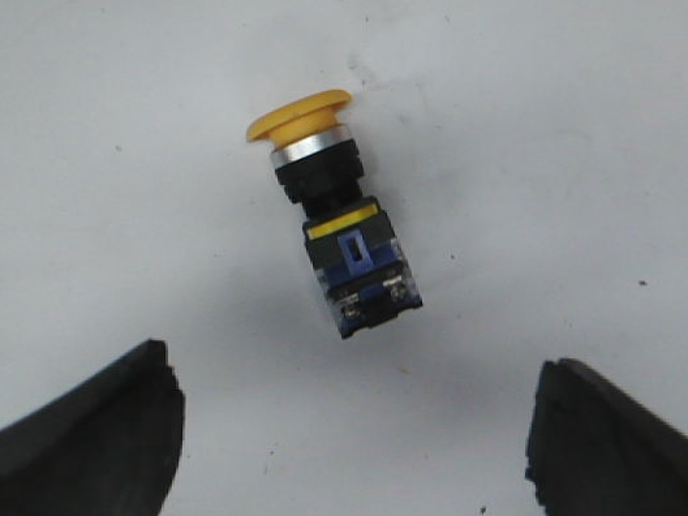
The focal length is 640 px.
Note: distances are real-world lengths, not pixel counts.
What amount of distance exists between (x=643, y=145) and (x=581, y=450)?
7.08 inches

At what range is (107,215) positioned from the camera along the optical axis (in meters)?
0.23

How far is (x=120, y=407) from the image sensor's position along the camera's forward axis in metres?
0.09

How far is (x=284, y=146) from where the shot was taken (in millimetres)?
208

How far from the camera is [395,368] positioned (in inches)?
9.50

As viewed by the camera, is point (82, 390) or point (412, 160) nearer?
point (82, 390)

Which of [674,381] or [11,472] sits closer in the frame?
[11,472]

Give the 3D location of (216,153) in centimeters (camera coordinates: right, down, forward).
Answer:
(-4.6, -3.8, 23.3)

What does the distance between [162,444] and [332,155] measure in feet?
0.39

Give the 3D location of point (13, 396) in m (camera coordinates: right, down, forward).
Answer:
(-0.116, 0.049, 0.234)

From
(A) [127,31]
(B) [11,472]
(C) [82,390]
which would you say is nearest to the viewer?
(B) [11,472]

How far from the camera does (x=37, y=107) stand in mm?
228

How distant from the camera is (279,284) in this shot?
0.778ft

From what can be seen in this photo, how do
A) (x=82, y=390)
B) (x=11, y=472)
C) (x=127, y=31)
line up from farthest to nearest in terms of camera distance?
(x=127, y=31) > (x=82, y=390) > (x=11, y=472)

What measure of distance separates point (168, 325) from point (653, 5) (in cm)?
21.6

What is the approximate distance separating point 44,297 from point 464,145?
16.1 centimetres

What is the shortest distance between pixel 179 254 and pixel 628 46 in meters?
0.18

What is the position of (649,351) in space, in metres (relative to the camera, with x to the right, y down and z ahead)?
(0.119, 0.036, 0.246)

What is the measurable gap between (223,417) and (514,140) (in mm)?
149

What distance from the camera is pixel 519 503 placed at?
0.25 meters

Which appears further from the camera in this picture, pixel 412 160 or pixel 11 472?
pixel 412 160

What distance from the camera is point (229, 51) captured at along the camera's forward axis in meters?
0.23

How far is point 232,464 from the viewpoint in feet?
0.79
